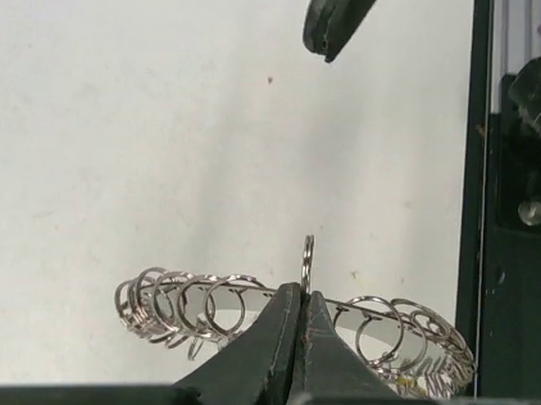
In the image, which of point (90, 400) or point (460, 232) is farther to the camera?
point (460, 232)

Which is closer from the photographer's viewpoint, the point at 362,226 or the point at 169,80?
the point at 362,226

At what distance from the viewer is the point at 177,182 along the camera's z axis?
0.58 metres

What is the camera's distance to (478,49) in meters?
0.62

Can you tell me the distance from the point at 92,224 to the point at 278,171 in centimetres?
21.0

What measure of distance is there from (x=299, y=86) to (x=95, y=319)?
34.7 centimetres

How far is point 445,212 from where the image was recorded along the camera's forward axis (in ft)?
1.75

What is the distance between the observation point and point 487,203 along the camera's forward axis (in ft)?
1.74

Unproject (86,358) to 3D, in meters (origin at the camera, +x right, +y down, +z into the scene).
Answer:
(-0.181, 0.154, 0.503)

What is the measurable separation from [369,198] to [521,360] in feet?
0.74

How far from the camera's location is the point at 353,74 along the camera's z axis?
0.62m

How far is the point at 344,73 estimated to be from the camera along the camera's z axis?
0.62 metres

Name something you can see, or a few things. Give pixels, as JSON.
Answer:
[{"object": "big silvery coiled metal keyring", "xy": [186, 308]}]

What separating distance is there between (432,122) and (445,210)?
11.2cm

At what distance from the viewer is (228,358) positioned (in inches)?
3.56

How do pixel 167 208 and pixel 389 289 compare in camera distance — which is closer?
pixel 389 289

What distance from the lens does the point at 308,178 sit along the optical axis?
56.3 centimetres

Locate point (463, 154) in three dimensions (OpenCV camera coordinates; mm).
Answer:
(219, -55, 560)
